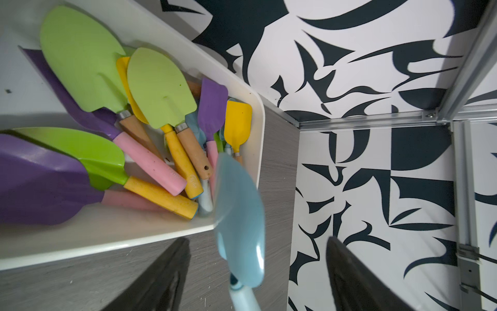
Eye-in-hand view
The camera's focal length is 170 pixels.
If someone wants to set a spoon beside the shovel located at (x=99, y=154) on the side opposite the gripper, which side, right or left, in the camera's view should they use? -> left
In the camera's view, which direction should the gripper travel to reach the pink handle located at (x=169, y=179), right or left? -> left
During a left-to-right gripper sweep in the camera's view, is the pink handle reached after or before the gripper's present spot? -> before
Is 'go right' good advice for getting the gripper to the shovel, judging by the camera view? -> no
